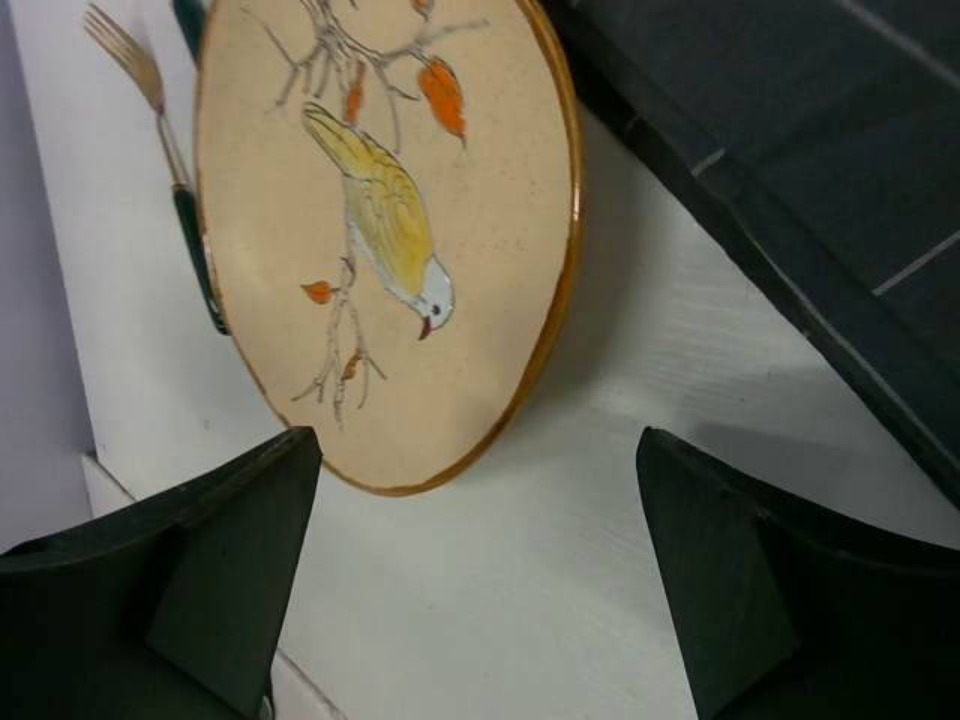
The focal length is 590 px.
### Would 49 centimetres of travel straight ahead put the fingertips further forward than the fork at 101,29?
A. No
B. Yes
B

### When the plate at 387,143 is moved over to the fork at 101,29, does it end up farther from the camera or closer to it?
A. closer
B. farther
B

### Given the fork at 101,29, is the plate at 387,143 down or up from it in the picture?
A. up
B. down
B

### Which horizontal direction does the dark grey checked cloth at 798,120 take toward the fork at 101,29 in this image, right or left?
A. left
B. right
A

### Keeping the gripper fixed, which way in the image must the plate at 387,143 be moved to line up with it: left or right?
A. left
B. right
B

